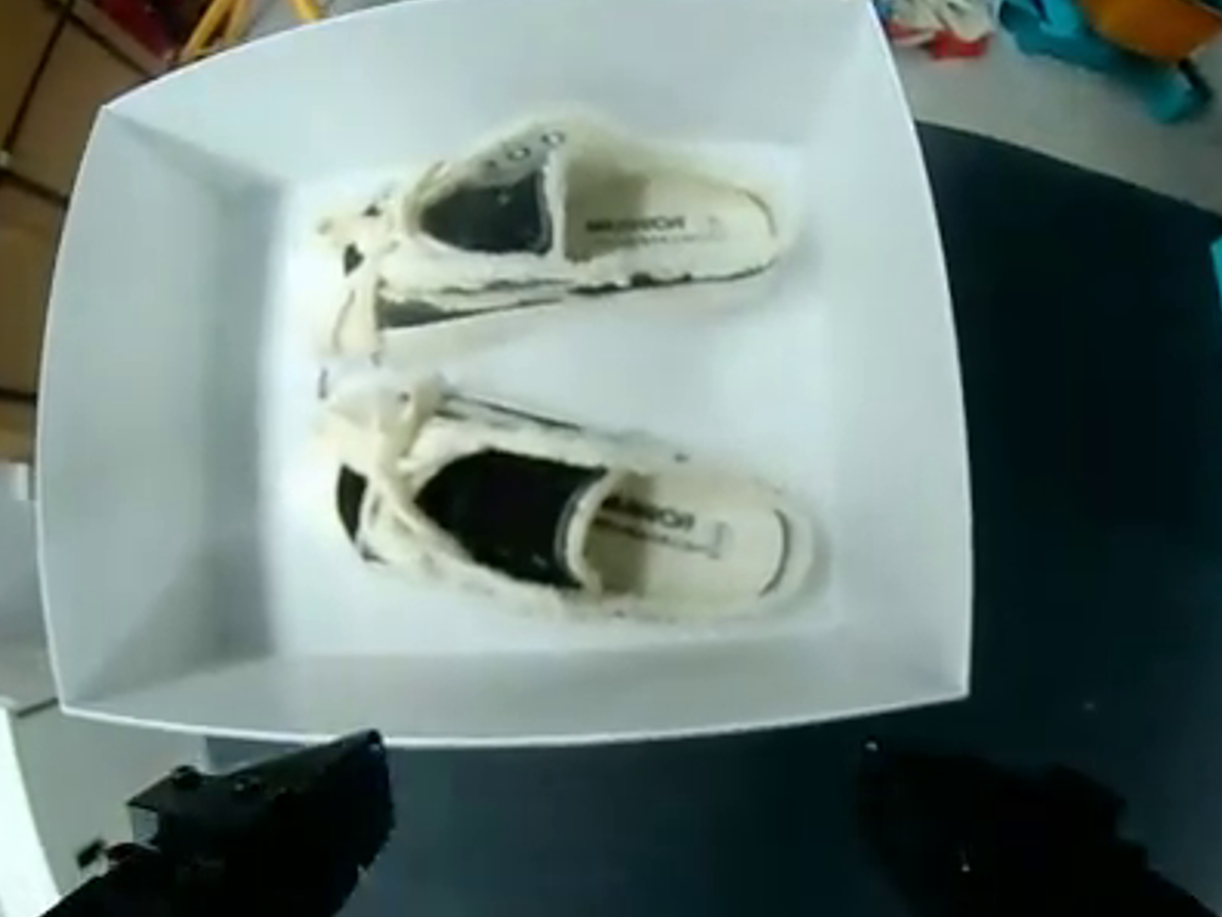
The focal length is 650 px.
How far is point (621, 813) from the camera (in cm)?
34.7
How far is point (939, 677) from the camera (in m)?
0.225
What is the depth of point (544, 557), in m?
0.274
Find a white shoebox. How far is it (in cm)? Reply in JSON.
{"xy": [214, 606], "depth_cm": 32.0}
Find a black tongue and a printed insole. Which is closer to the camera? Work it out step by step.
Black tongue: pixel (501, 501), depth ~ 27.8 cm
Printed insole: pixel (695, 544), depth ~ 32.0 cm
Depths: 27.8 < 32.0
Answer: black tongue
